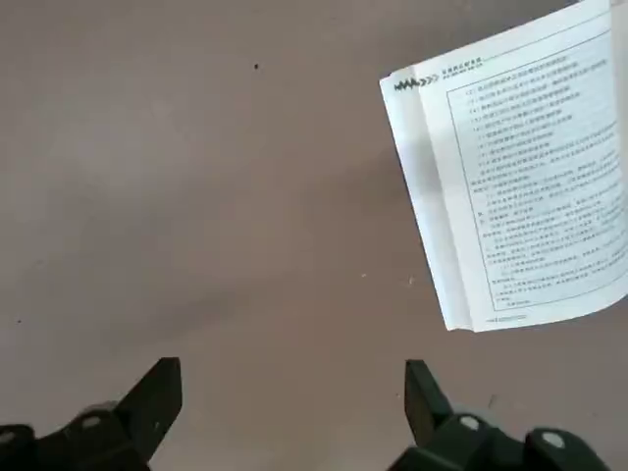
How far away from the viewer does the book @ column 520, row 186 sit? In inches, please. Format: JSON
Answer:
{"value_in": 11.3}
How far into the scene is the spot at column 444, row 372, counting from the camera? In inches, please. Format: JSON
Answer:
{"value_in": 15.3}
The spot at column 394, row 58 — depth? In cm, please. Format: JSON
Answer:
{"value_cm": 28.3}
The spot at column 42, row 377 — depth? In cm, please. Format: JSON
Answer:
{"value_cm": 38.0}
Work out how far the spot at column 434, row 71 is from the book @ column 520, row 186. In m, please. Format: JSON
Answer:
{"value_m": 0.109}
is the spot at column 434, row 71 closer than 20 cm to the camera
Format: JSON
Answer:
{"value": false}
